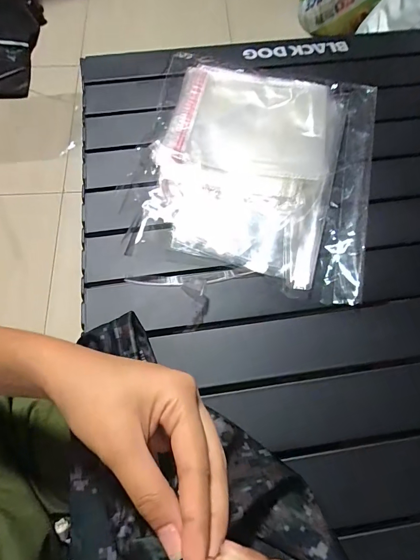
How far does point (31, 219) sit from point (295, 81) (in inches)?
32.08

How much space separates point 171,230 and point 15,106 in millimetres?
1029

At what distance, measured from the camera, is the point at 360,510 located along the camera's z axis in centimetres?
26.9

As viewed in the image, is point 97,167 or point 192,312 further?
point 97,167

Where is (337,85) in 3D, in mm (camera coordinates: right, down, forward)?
(165, -252, 444)

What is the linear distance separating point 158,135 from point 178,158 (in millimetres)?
47

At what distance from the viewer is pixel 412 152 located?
16.13 inches

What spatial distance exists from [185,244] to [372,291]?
195 millimetres

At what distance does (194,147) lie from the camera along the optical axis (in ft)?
1.280

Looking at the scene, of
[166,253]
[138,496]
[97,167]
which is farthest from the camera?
[97,167]

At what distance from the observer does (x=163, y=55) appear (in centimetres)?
48.3

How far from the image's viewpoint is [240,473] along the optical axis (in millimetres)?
249

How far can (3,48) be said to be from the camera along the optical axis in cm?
112.0

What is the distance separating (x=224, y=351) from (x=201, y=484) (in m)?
0.160

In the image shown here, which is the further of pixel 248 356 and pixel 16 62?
pixel 16 62

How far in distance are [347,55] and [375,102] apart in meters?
0.101

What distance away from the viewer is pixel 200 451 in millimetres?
171

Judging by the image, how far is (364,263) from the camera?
35.2 centimetres

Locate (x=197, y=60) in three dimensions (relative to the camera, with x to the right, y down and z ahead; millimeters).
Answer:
(-17, -289, 452)

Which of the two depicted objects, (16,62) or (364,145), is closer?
(364,145)

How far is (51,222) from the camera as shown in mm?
977

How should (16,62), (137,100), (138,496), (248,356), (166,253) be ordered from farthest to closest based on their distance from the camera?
(16,62)
(137,100)
(166,253)
(248,356)
(138,496)

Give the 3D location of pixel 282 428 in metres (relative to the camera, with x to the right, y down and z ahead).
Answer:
(0.062, 0.126, 0.291)
